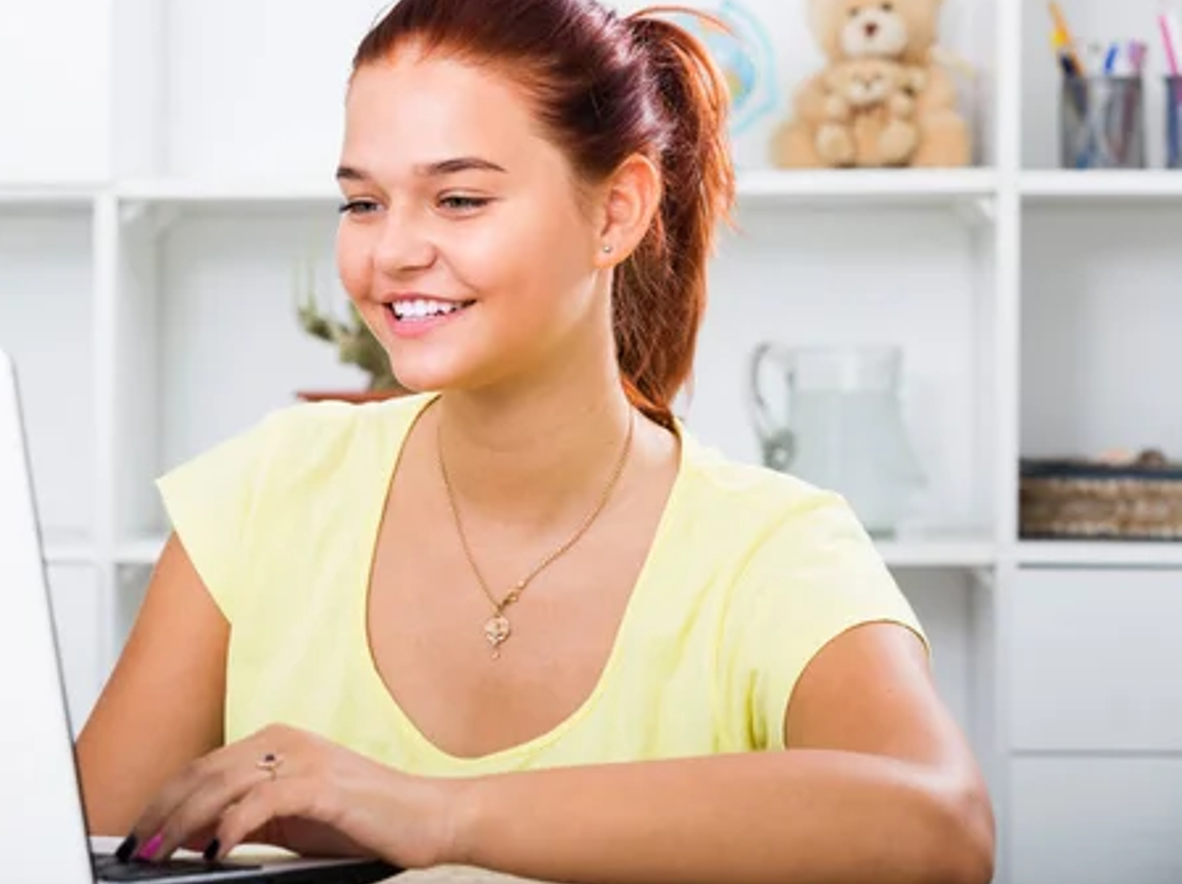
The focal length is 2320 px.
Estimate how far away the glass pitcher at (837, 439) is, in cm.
300.4
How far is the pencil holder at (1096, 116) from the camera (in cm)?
297.9
